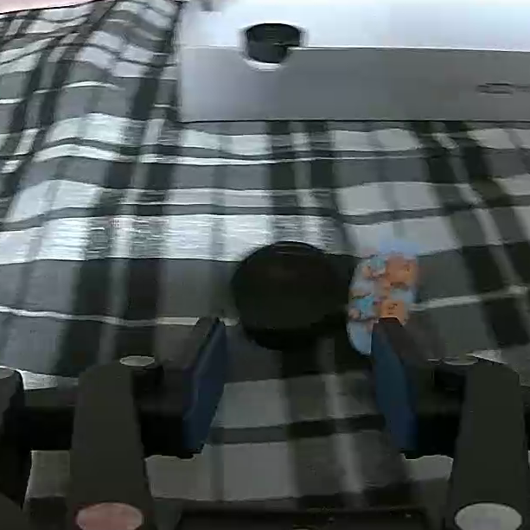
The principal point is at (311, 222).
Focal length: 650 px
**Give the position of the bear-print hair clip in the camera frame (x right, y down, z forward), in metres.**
(0.022, 0.033, 0.184)

